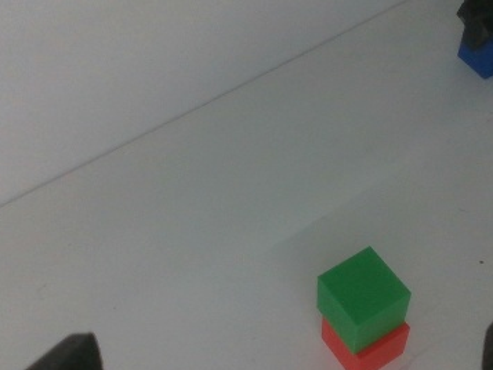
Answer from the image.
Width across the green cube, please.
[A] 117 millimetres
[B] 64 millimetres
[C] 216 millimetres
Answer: [B]
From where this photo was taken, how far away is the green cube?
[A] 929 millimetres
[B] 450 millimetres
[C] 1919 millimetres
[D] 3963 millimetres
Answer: [B]
